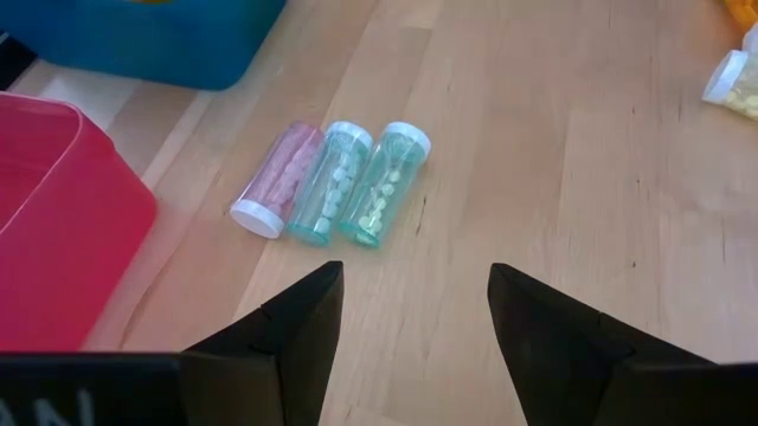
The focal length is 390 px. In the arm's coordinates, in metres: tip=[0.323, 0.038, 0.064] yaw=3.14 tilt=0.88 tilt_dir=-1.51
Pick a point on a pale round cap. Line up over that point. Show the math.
Pale round cap: at (254, 217)
Spot straight below the gripper: (417, 342)
Gap right in the picture ≈ -0.076 m
Gap up in the picture ≈ 0.055 m
Picture right, in the arm's axes = (cos(yaw), sin(yaw)) = (cos(3.14), sin(3.14)) = (-1.000, 0.002)
Picture up, in the arm's axes = (-sin(yaw), cos(yaw)) = (-0.002, -1.000)
Move = gap right × picture right + gap up × picture up = -0.076 × (-1.000, 0.002) + 0.055 × (-0.002, -1.000) = (0.076, -0.055) m
Goal = tip + move = (0.323, 0.038) + (0.076, -0.055) = (0.399, -0.017) m
Length of the move = √(0.076² + (-0.055)²) = 0.094 m
Already lined up (within 0.02 m)? 0.094 ≥ 0.02, so no
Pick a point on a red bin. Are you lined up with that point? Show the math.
Red bin: at (77, 201)
Spot straight below the gripper: (417, 342)
Gap right in the picture ≈ -0.144 m
Gap up in the picture ≈ 0.050 m
Picture right, in the arm's axes = (cos(yaw), sin(yaw)) = (cos(3.14), sin(3.14)) = (-1.000, 0.002)
Picture up, in the arm's axes = (-sin(yaw), cos(yaw)) = (-0.002, -1.000)
Move = gap right × picture right + gap up × picture up = -0.144 × (-1.000, 0.002) + 0.050 × (-0.002, -1.000) = (0.144, -0.050) m
Goal = tip + move = (0.323, 0.038) + (0.144, -0.050) = (0.467, -0.012) m
Length of the move = √(0.144² + (-0.050)²) = 0.152 m
Lined up (within 0.02 m)? 0.152 ≥ 0.02, so no
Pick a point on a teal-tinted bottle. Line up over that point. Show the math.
Teal-tinted bottle: at (400, 153)
Spot straight below the gripper: (417, 342)
Gap right in the picture ≈ -0.004 m
Gap up in the picture ≈ 0.089 m
Picture right, in the arm's axes = (cos(yaw), sin(yaw)) = (cos(3.14), sin(3.14)) = (-1.000, 0.002)
Picture up, in the arm's axes = (-sin(yaw), cos(yaw)) = (-0.002, -1.000)
Move = gap right × picture right + gap up × picture up = -0.004 × (-1.000, 0.002) + 0.089 × (-0.002, -1.000) = (0.004, -0.089) m
Goal = tip + move = (0.323, 0.038) + (0.004, -0.089) = (0.327, -0.051) m
Length of the move = √(0.004² + (-0.089)²) = 0.089 m
Already lined up (within 0.02 m)? 0.089 ≥ 0.02, so no
